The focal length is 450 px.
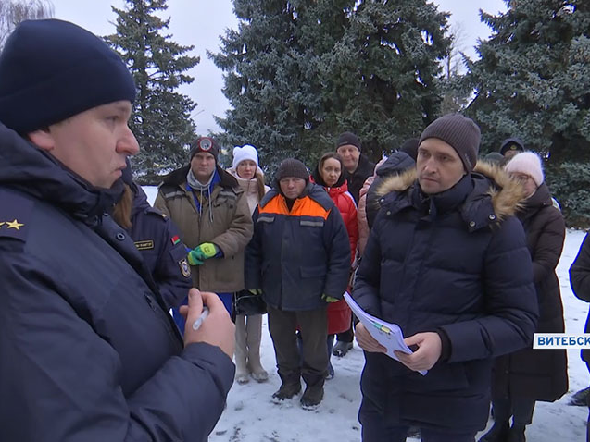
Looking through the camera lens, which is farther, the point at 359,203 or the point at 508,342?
the point at 359,203

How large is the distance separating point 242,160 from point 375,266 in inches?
124

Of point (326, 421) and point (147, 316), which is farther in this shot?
point (326, 421)

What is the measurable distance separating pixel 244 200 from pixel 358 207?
1354 mm

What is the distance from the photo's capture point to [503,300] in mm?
2166

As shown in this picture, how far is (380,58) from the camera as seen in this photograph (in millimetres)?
14040

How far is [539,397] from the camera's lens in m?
3.30

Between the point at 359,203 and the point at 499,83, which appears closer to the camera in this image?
the point at 359,203

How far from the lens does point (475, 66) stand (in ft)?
42.5

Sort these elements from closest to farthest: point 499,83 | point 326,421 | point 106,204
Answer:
point 106,204, point 326,421, point 499,83

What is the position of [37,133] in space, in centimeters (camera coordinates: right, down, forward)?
(-59, -20, 99)

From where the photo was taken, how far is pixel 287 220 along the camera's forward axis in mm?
4098

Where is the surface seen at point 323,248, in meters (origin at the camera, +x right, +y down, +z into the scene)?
(0.26, 0.25, 4.11)

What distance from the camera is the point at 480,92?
1321 centimetres

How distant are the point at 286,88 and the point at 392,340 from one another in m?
13.5

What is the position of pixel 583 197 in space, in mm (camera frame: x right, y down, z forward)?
(7194, -590, 11671)

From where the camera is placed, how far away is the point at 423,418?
2230 mm

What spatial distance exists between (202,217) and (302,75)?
11.8 meters

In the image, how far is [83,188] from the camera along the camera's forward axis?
1.02 metres

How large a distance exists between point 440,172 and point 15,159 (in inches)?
74.1

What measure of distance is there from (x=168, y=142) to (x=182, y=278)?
55.6 ft

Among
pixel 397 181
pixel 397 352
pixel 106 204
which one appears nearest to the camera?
pixel 106 204

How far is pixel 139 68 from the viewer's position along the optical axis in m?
18.1
